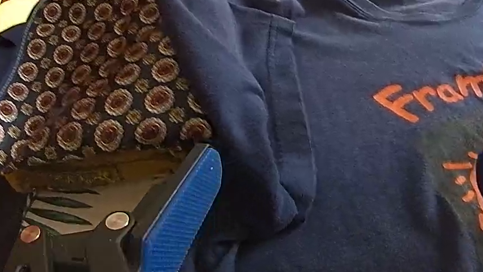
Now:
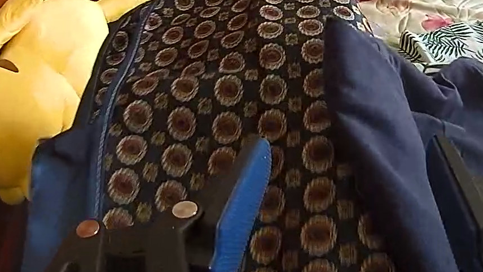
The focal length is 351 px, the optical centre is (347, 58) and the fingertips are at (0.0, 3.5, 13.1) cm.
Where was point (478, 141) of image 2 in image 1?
[310, 33]
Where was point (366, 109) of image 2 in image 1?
out of view
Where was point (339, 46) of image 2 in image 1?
out of view
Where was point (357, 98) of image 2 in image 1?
out of view
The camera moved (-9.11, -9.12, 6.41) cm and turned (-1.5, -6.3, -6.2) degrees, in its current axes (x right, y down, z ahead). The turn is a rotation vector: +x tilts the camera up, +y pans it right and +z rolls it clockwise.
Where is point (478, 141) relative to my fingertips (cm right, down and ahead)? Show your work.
In image 1: (310, 33)
Lens distortion: too large to triangulate
Depth ≈ 24.0 cm
Right of the camera ≈ 9.6 cm
Down from the camera ≈ 6.1 cm
From the fingertips = (right, down, depth) - fingertips = (9.6, 6.1, 24.0) - (0.0, 3.5, 13.1) = (9.6, 2.6, 10.9) cm
Between the fingers? no
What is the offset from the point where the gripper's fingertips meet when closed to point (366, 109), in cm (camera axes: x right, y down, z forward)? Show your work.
In image 1: out of view, so can't triangulate
Depth ≈ 14.1 cm
Right of the camera = (x - centre x) · depth / focal length = (366 - 347) · 14.1 / 351 = 0.8 cm
Down from the camera = (y - centre y) · depth / focal length = (109 - 58) · 14.1 / 351 = 2.0 cm
From the fingertips = (right, down, depth) - fingertips = (0.8, 2.0, 14.1) - (0.0, 3.5, 13.1) = (0.8, -1.5, 1.0) cm
Between the fingers? maybe
